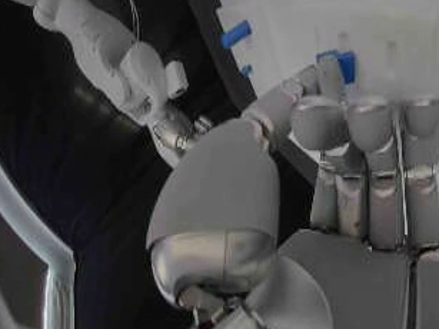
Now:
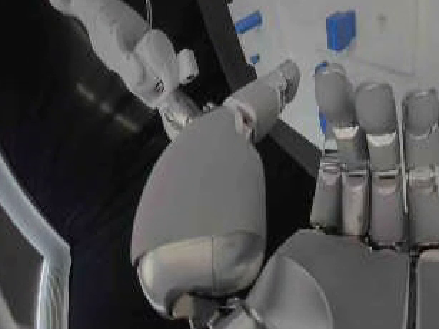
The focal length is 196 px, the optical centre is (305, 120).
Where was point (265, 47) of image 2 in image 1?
[256, 59]
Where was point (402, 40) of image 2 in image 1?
[418, 71]
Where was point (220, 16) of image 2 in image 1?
[210, 23]
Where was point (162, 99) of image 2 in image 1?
[150, 116]
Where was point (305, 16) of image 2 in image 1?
[299, 30]
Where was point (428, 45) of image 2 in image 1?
out of view
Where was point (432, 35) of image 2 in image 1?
out of view
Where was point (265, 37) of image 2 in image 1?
[256, 49]
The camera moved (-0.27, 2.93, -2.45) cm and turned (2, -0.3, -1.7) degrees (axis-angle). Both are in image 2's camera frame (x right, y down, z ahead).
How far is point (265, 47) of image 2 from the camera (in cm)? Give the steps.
Same point in image 1: (256, 59)
Lens distortion: too large to triangulate
Depth by eye ≈ 29.9 cm
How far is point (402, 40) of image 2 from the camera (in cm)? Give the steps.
Same point in image 1: (418, 71)
Lens distortion: too large to triangulate
Depth by eye ≈ 12.9 cm
